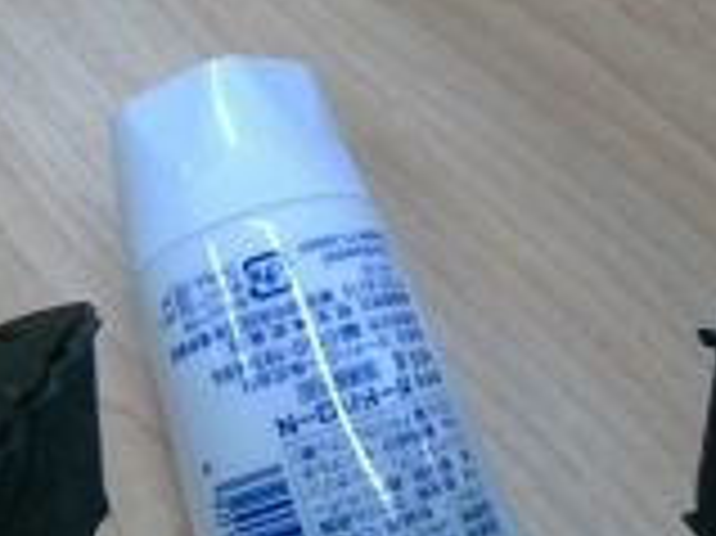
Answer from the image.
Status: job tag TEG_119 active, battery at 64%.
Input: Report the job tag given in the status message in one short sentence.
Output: The job tag is TEG_119.
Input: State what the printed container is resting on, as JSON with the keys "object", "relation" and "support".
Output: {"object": "printed container", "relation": "on", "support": "light wood-grain surface"}
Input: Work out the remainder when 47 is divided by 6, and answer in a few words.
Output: The remainder is 5
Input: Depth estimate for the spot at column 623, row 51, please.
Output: 195 mm
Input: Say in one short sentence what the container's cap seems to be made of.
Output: The cap seems to be made of plastic.
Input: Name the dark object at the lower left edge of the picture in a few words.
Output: Probably a black gripper finger
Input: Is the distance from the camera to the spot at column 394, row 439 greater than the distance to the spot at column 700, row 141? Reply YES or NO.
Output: NO
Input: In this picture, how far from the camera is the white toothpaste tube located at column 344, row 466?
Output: 127 mm
